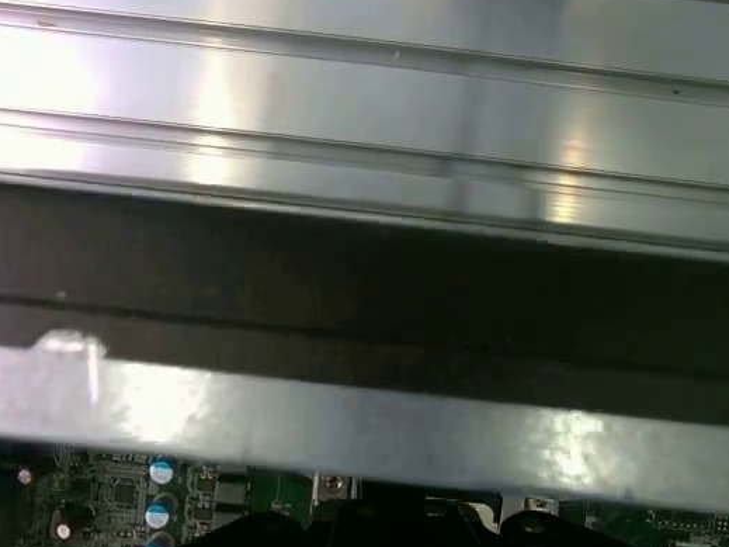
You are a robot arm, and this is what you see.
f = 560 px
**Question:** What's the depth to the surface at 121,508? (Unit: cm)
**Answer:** 19.4 cm.

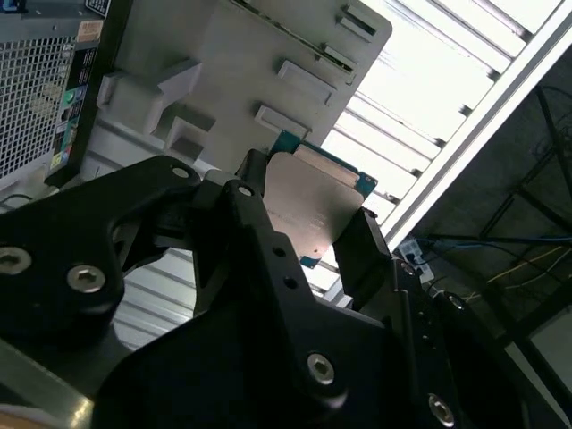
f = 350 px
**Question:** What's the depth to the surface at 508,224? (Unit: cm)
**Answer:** 134.9 cm.

